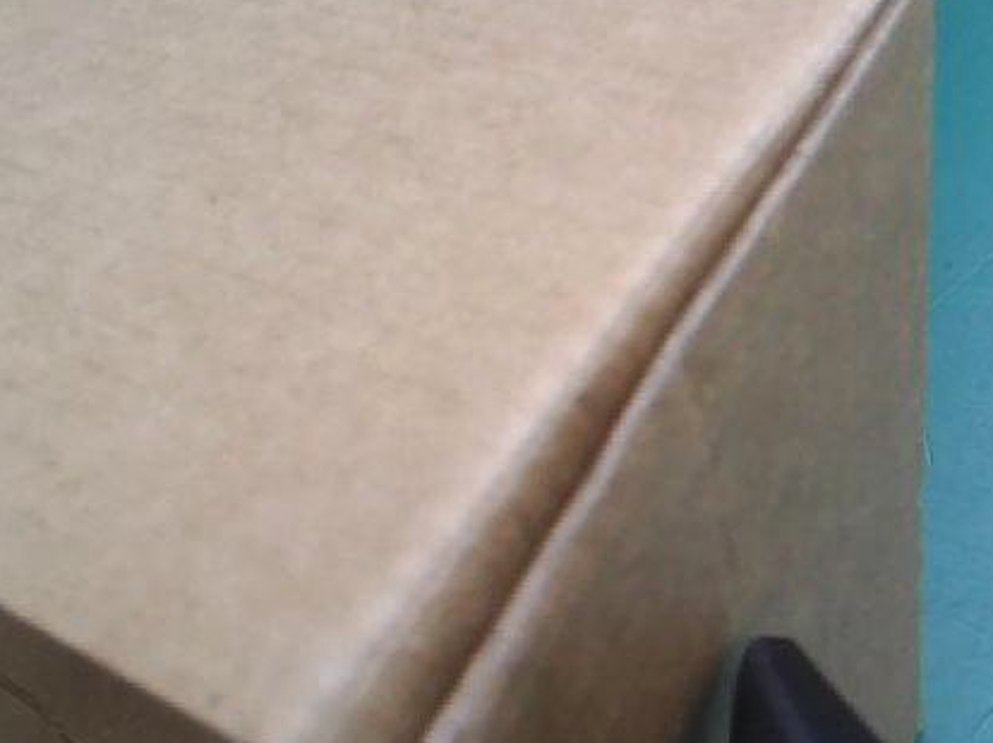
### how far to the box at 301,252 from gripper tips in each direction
Left 0.024 m, up 0.051 m and back 0.009 m.

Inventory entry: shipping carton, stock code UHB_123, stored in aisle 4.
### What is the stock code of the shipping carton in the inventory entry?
UHB_123

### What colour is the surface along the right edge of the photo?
Teal blue

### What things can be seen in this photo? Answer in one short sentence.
A brown cardboard box, a teal surface and a dark, pointed gripper finger are in view.

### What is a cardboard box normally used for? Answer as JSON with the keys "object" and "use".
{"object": "cardboard box", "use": "packing, storing or shipping goods"}

